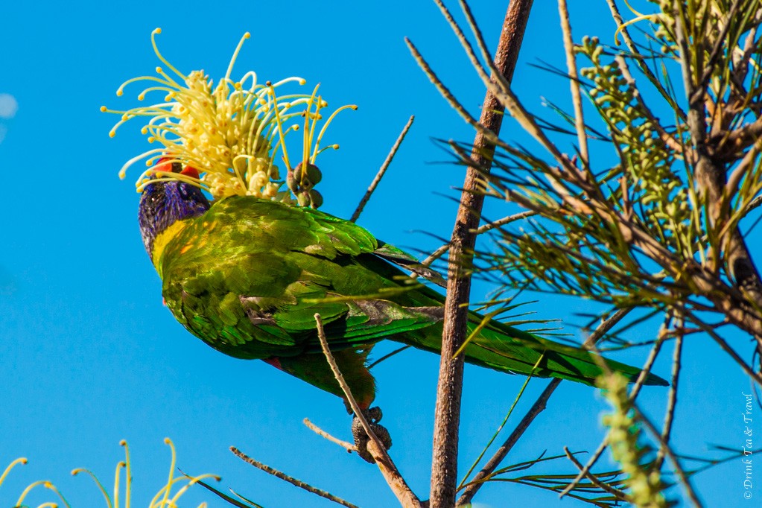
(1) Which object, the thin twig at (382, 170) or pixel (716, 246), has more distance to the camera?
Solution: It would be the thin twig at (382, 170).
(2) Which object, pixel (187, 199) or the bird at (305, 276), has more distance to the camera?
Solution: It would be pixel (187, 199).
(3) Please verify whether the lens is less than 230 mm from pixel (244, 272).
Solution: Nope.
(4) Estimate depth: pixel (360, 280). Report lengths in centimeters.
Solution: 53.1 cm or so.
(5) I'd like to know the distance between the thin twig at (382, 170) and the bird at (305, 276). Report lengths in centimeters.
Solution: It's about 8.4 cm.
